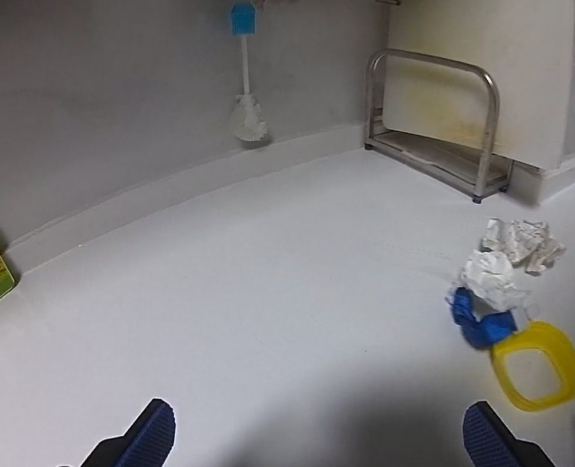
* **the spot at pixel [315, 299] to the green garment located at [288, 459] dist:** Not in view.
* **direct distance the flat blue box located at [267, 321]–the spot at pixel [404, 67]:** Not in view.
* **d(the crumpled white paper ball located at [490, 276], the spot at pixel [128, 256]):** 351 mm.
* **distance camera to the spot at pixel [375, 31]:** 470 mm.
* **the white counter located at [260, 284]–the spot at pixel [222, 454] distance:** 153 mm.
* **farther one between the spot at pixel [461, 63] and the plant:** Not in the image.
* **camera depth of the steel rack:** 433 mm.
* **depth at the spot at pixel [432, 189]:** 441 mm.
